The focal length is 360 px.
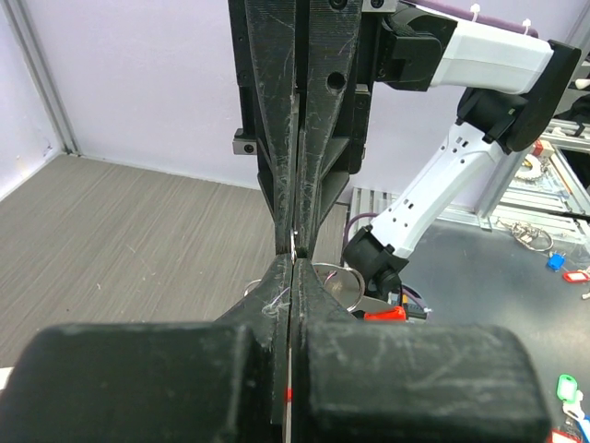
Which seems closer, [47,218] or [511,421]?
[511,421]

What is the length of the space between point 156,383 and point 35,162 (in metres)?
0.993

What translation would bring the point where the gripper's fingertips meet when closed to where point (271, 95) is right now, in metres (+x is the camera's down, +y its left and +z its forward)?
(-0.072, 0.008, 0.007)

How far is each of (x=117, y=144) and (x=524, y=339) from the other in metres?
0.942

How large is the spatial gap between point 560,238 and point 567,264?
80 mm

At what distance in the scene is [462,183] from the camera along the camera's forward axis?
18.61 inches

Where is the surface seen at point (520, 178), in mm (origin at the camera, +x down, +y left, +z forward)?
(-115, -585, 928)

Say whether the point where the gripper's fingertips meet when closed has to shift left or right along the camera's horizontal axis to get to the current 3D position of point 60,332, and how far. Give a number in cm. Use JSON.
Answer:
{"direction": "left", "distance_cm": 2.0}

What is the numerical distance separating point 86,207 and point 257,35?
71.6cm

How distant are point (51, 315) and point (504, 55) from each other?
0.690m

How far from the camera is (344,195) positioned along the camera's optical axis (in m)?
0.834

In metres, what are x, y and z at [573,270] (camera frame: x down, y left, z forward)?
(0.095, -0.552, 0.706)

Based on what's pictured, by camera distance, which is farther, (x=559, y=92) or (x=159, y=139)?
(x=159, y=139)

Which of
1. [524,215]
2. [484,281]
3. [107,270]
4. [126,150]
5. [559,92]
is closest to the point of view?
[559,92]

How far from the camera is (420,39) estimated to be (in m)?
0.250

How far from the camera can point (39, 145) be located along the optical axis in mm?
826

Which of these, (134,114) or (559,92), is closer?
(559,92)

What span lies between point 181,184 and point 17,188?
0.338 m

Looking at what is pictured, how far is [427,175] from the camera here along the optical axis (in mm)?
491

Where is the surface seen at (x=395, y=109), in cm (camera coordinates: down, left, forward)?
(-22.3, -19.8, 70.7)

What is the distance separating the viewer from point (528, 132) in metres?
0.435

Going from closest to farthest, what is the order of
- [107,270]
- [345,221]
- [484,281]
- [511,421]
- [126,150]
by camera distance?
[511,421], [107,270], [484,281], [345,221], [126,150]

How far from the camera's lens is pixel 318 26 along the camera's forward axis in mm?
150

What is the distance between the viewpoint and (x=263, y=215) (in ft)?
2.491

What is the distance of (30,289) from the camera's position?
1.918 ft

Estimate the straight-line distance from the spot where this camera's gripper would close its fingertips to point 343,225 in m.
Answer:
0.616

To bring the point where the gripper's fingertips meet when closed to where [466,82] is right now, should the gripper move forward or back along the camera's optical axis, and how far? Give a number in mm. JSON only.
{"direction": "forward", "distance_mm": 195}
